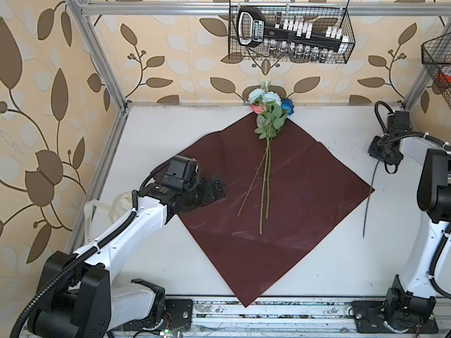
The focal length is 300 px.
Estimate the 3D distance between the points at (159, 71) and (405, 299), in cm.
103.1
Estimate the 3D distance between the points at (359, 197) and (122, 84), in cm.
98.5
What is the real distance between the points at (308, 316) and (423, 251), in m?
0.335
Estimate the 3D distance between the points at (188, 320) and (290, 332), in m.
0.252
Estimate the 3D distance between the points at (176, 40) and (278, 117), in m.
0.452
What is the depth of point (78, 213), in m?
0.988
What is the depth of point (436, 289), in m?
0.626
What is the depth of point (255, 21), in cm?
85.5
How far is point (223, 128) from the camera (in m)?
1.157
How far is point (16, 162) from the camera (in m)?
0.719
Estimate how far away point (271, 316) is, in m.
0.762
